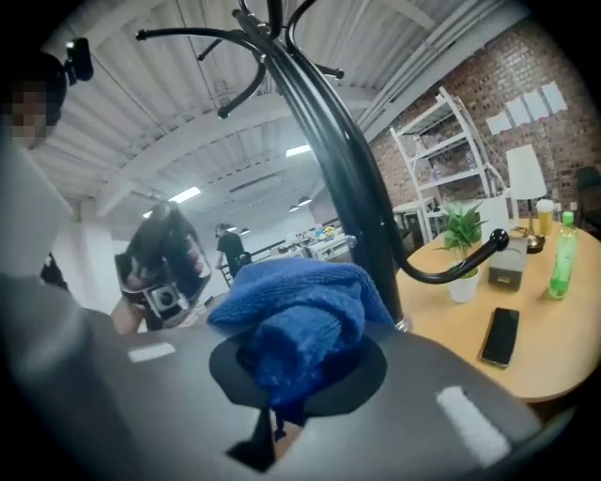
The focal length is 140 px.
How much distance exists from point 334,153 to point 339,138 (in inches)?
0.56

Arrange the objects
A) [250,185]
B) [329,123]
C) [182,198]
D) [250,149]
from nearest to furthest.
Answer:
[329,123], [182,198], [250,149], [250,185]

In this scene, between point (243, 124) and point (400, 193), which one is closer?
point (243, 124)

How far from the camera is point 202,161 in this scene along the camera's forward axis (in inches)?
84.52

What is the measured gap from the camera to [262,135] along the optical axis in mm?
2277

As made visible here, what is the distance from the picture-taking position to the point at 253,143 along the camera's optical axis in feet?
7.814

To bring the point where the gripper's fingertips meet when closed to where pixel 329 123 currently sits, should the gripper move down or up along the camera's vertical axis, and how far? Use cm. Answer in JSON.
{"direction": "up", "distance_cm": 15.4}

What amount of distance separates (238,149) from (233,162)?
0.455 metres

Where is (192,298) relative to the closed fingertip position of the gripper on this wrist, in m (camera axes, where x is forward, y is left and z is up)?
(0.047, 0.143, -0.029)

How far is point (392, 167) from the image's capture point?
257.6 centimetres

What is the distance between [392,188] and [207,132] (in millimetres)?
3561

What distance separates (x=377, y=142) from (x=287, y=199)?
324.6cm

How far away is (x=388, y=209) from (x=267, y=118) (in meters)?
2.210

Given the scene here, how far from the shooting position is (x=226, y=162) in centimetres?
258.3

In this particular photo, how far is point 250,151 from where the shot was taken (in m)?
2.608

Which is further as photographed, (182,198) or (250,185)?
(250,185)

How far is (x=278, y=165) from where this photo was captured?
3427mm

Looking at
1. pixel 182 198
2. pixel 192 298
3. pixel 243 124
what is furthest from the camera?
pixel 182 198

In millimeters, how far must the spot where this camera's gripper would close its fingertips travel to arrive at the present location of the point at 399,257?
104

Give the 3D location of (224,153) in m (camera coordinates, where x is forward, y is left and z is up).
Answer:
(2.289, 1.508, 1.618)

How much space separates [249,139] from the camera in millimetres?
2220

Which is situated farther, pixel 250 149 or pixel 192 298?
pixel 250 149

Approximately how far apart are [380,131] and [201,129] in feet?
10.548

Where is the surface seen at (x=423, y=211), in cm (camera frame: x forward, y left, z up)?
(192.5, -198.2, 43.0)

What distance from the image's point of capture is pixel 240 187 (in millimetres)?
3570

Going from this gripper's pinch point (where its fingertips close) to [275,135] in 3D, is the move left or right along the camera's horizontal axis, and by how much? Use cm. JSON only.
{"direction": "left", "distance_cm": 54.2}

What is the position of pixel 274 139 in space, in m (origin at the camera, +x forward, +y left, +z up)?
(2.532, 0.588, 2.008)
